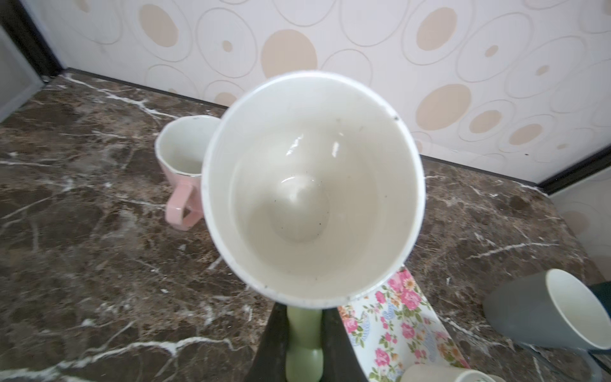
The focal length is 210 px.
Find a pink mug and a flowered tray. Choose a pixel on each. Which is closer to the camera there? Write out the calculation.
Pink mug: pixel (181, 142), depth ~ 24.8 cm
Flowered tray: pixel (397, 333), depth ~ 28.5 cm
Comparison: 24.8 < 28.5
Closer: pink mug
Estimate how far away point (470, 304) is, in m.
0.338
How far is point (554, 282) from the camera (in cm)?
26.8
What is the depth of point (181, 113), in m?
0.397
